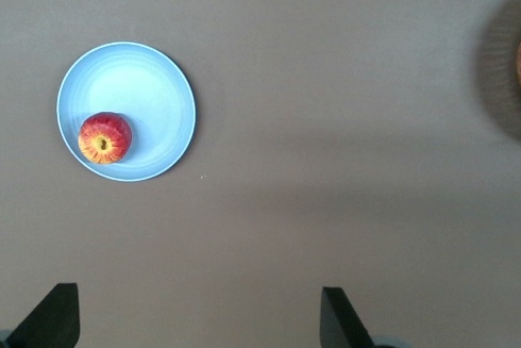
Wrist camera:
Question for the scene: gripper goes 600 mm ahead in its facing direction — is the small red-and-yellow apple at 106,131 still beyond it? Nope.
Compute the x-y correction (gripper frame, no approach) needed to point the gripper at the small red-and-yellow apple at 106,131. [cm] Left: 15.2 cm; up: 5.9 cm.
